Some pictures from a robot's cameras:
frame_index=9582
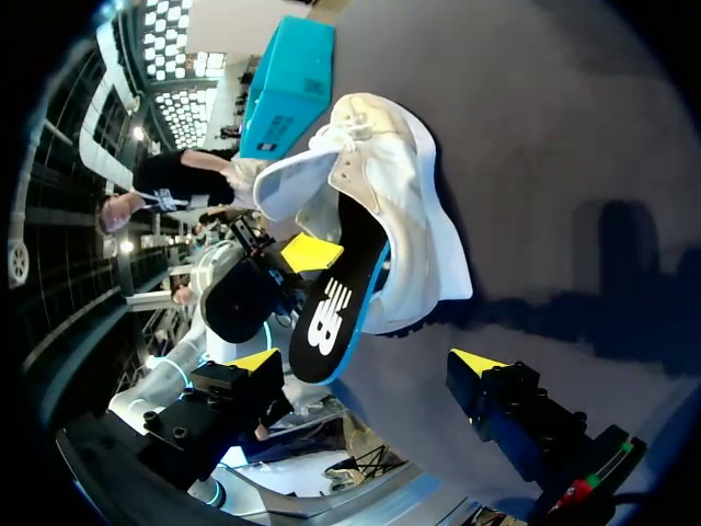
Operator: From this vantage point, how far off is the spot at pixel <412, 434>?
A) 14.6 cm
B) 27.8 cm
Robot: B)
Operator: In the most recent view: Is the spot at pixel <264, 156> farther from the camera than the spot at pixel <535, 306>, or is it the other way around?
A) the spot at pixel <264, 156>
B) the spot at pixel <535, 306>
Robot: A)
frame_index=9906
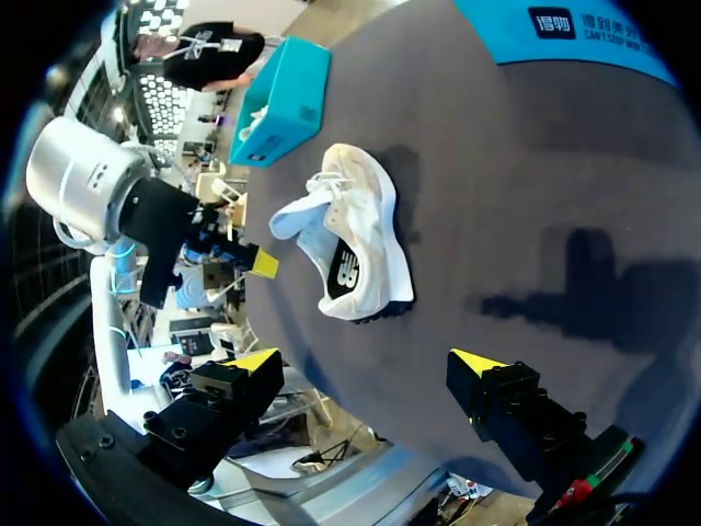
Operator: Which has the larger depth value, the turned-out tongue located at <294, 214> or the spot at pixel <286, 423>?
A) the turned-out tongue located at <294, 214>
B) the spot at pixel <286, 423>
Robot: B)
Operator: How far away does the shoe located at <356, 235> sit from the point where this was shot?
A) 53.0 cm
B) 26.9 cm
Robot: B)
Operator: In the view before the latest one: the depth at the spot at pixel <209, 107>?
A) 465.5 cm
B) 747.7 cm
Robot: A)
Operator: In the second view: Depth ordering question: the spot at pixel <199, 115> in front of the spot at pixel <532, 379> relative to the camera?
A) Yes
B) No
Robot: B)
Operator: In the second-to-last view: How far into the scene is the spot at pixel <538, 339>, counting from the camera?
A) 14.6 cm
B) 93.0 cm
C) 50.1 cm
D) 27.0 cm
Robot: A)
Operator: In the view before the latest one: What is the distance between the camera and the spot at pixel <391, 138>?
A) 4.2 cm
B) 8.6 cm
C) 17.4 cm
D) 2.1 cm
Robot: C)
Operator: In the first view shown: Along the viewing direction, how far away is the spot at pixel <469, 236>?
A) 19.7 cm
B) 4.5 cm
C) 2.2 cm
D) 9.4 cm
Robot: A)
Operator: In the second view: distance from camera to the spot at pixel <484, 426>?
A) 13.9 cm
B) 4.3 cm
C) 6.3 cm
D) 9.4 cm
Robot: C)
